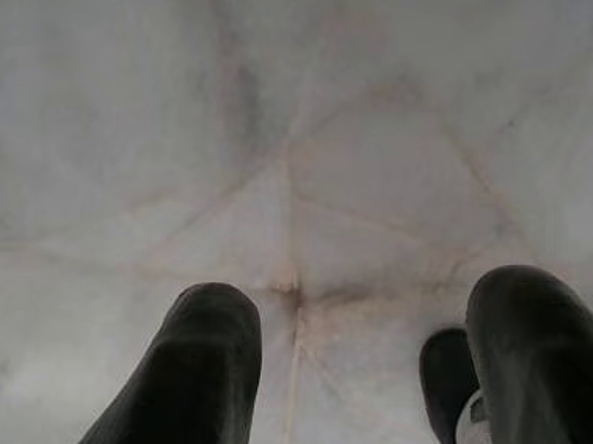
(1) Measure pixel (294, 43) to the floor near (50, 110), straight line. Give it in meters. Leave out the unit.
Solution: 0.259
(2) The floor near (50, 110) is how far from the camera, in meters? Leave out the unit.
Solution: 0.667
(3) Guess how far pixel (327, 160) is from the lens. Give it in meters. Leave out the unit.
Solution: 0.627
(4) Let me know the depth of pixel (77, 338). Give it in meters. Leave out the unit.
Solution: 0.659
(5) please estimate depth for pixel (416, 237)
Give it in meters. Leave out the unit.
Solution: 0.614
(6) Pixel (556, 159): more than 0.9 m from the lens or not?
Solution: No.
(7) If I'm looking through this camera, how far away is pixel (314, 149), in meters? Leave out the unit.
Solution: 0.629
